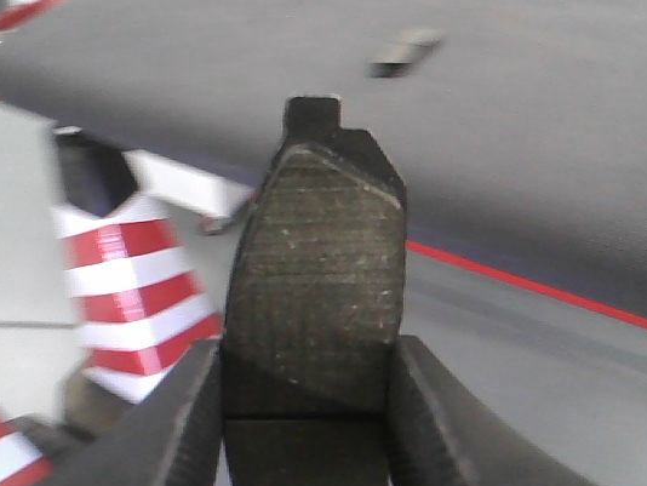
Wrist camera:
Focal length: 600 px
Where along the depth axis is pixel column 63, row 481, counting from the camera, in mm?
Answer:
70
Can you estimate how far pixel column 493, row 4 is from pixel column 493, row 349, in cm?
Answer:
87.1
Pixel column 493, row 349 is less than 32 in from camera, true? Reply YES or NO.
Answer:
NO
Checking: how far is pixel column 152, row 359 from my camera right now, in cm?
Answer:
110.5
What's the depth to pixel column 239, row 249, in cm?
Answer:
11.2
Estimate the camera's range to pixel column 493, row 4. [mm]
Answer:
751
